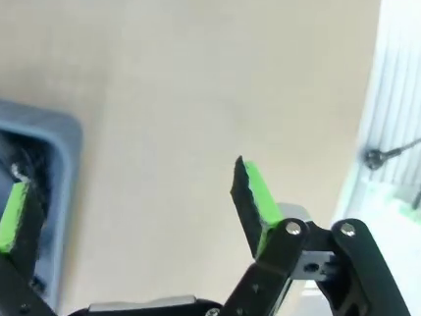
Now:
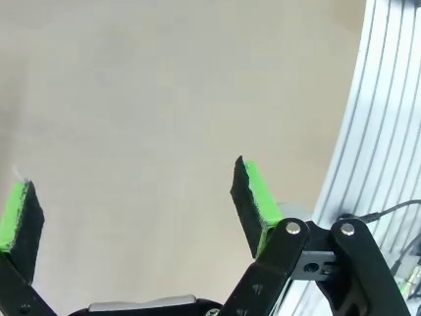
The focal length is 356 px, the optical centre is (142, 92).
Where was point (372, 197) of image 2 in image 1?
[393, 133]
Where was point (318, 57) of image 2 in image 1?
[352, 11]
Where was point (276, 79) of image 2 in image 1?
[321, 29]
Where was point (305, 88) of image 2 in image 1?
[344, 37]
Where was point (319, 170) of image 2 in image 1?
[359, 104]
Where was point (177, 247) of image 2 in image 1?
hidden
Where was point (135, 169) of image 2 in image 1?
[216, 112]
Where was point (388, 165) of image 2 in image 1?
[404, 105]
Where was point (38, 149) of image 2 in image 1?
[131, 103]
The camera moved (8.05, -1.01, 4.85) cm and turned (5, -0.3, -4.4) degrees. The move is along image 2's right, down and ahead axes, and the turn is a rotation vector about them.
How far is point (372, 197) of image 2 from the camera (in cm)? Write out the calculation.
Match in image 1: (393, 133)
Lens distortion: too large to triangulate
Depth by eye ≈ 45.5 cm
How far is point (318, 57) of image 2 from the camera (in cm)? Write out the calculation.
Match in image 1: (352, 11)
Lens distortion: too large to triangulate
Depth by eye ≈ 30.5 cm
